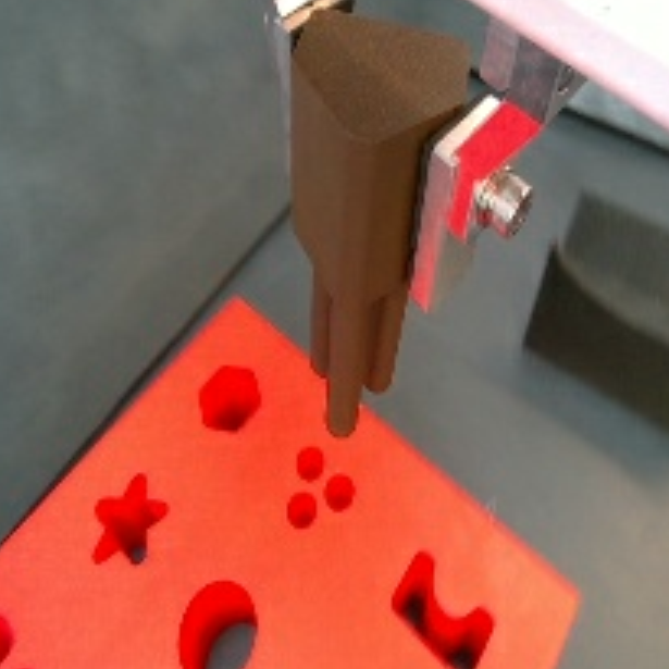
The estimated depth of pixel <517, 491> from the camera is 31.2 cm.
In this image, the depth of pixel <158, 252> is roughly 36.8 cm.
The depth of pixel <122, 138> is 35.7 cm.
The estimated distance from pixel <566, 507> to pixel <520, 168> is 24.7 cm.
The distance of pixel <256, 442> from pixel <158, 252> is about 15.1 cm.
